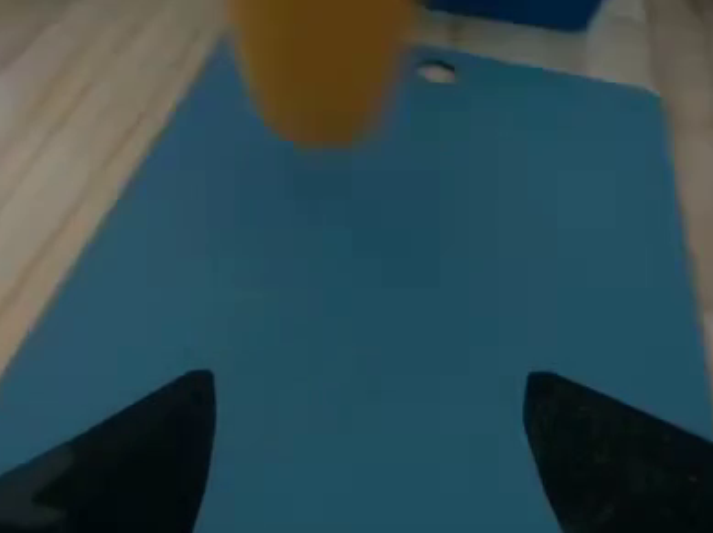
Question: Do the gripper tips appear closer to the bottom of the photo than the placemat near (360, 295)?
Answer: Yes

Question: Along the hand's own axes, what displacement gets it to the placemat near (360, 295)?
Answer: 0.004 m to the right, 0.033 m down, 0.154 m forward

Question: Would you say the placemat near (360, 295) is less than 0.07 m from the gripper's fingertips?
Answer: No

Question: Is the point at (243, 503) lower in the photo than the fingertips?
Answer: Yes

